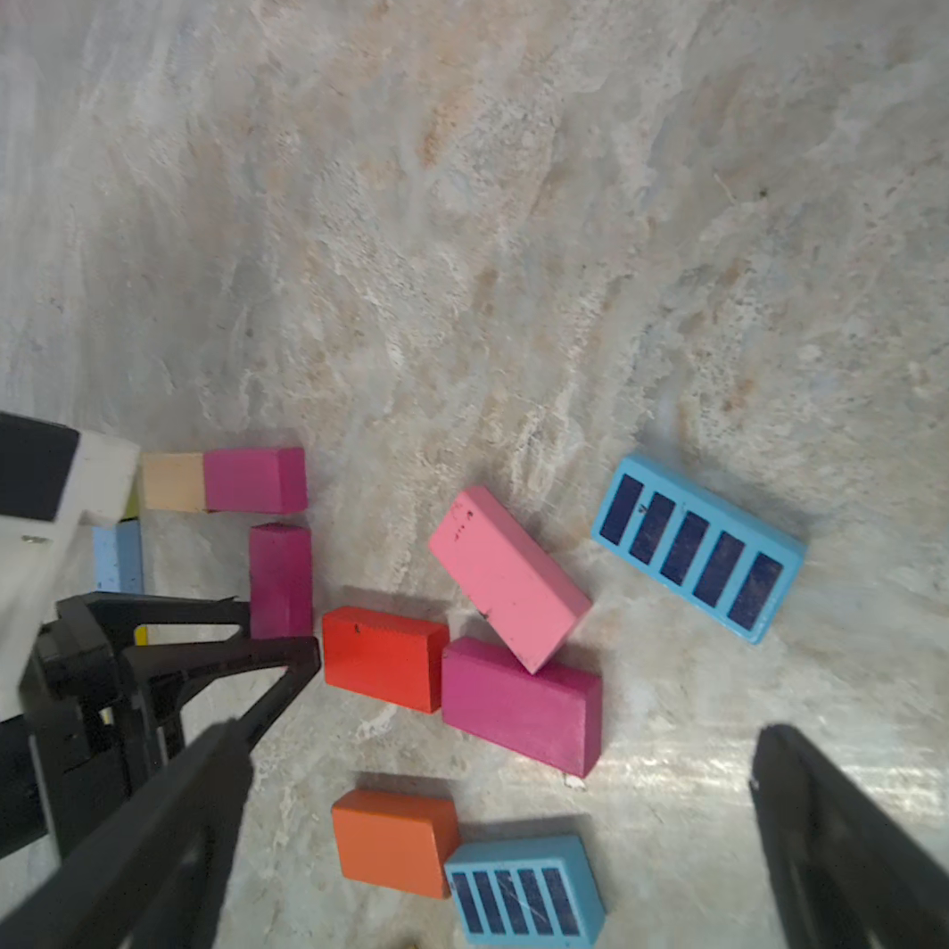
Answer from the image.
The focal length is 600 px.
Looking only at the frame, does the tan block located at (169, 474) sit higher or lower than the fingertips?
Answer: higher
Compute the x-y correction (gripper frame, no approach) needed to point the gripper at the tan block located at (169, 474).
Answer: 189 mm to the left and 85 mm down
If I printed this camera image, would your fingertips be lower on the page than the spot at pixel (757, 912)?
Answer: no
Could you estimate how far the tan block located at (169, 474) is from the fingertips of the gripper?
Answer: 301 mm
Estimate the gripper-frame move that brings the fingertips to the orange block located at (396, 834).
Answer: 49 mm to the left, 172 mm down and 90 mm forward
